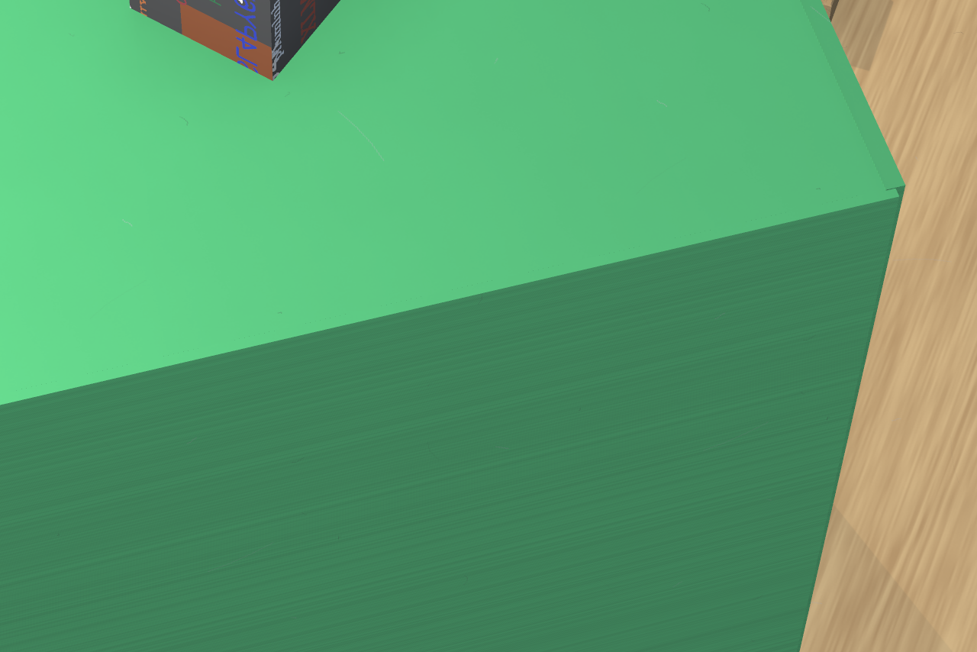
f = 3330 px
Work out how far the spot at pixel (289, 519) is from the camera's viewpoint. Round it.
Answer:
Looks like 116 cm.
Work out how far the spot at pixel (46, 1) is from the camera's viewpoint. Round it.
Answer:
Looks like 115 cm.
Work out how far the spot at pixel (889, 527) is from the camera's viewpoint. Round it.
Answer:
Looks like 162 cm.
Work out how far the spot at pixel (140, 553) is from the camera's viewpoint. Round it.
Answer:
Looks like 115 cm.
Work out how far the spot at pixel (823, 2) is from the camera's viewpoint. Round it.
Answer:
Looks like 177 cm.
